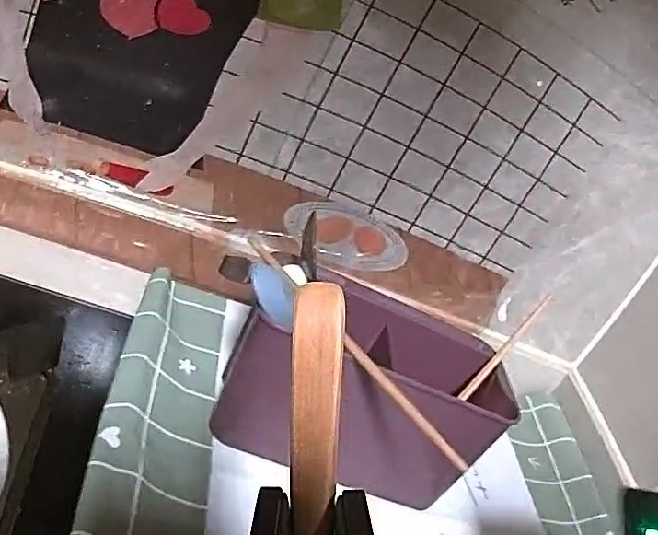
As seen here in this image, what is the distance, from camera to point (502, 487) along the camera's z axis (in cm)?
45.6

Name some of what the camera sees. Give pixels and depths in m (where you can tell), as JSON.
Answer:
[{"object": "purple holder", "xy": [380, 424], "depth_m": 0.347}, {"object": "pale blue spoon", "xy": [272, 295], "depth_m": 0.320}, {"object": "white mat", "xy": [236, 517]}]

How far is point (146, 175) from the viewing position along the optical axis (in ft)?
1.484

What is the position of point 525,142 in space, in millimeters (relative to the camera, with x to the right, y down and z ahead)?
(170, -113, 465)

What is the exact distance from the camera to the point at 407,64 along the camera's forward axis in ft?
1.394

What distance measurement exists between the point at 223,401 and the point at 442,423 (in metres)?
0.142

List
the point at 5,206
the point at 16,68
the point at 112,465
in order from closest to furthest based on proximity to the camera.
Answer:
1. the point at 112,465
2. the point at 16,68
3. the point at 5,206

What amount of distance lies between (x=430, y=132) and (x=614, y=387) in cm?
33.1

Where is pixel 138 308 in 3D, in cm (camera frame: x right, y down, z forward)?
(-14.8, 2.9, 42.4)

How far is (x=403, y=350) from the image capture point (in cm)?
40.9

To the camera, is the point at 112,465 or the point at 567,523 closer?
the point at 112,465

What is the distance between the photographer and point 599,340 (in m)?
0.585

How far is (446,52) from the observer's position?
42.1 cm

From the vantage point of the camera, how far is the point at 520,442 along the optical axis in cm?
52.7

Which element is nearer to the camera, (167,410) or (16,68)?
(167,410)

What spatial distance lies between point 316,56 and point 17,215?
282 millimetres

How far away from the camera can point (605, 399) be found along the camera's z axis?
546mm

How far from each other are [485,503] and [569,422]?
0.616ft
